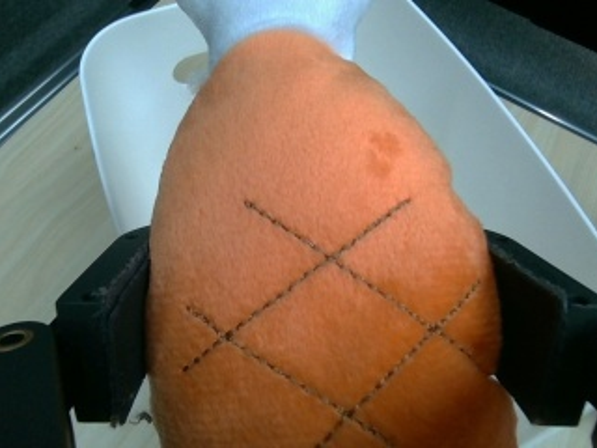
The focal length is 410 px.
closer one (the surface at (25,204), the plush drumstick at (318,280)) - The plush drumstick at (318,280).
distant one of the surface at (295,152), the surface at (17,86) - The surface at (17,86).
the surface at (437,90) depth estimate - 24.1 cm.
